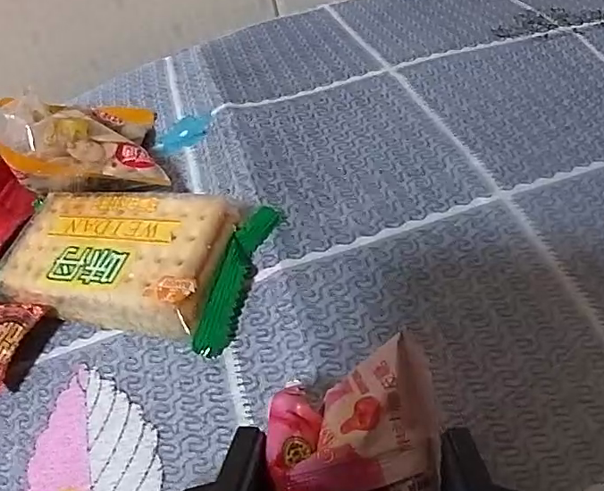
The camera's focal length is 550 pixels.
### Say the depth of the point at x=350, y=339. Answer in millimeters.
approx. 157 millimeters

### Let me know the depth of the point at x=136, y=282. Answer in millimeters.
approx. 168 millimeters

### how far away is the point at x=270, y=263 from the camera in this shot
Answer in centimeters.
approx. 18.4 centimeters

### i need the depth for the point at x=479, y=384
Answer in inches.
approx. 5.4 inches

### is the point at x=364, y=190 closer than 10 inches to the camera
yep

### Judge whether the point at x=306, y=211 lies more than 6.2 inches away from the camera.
yep

